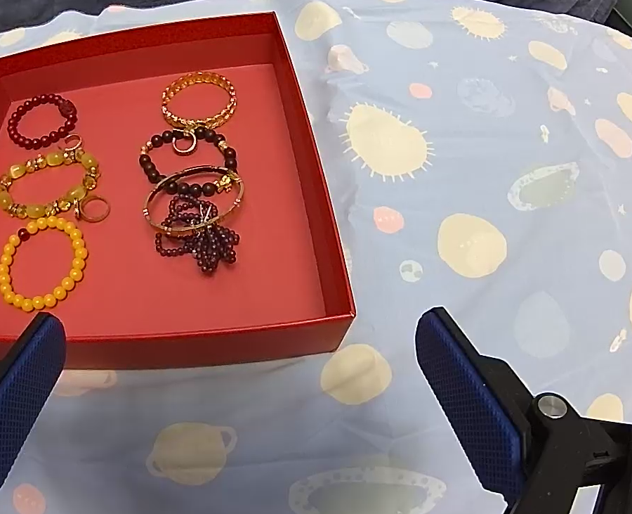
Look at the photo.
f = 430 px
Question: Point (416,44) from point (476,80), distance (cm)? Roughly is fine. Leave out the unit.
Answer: 7

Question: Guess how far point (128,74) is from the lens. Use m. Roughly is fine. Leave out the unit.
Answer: 0.30

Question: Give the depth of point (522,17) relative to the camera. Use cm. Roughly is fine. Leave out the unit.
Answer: 41

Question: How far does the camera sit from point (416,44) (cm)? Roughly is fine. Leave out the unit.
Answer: 36

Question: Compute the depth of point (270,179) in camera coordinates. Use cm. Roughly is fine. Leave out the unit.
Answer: 27

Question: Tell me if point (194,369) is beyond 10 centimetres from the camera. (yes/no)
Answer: yes

